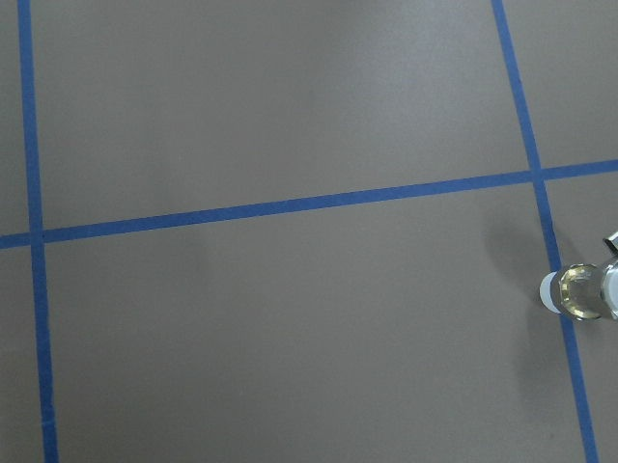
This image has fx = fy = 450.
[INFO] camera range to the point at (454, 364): 351 millimetres
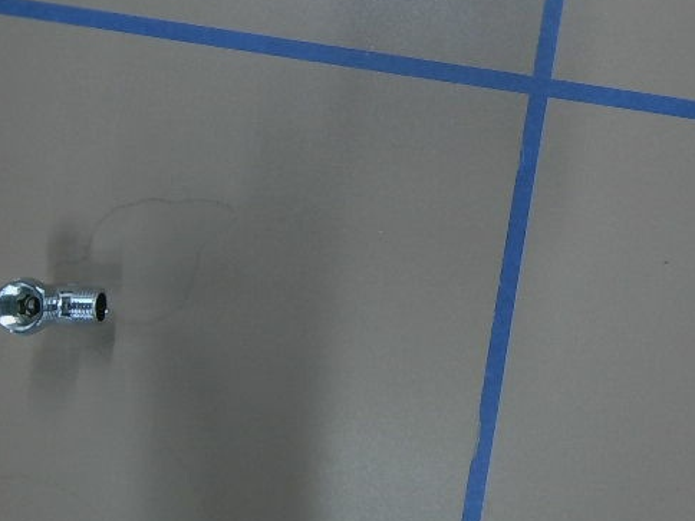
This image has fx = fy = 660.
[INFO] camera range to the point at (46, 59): 366 millimetres
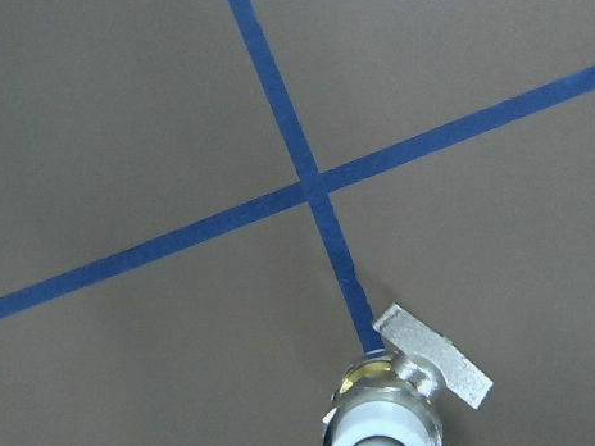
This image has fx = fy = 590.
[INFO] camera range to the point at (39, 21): 299 millimetres
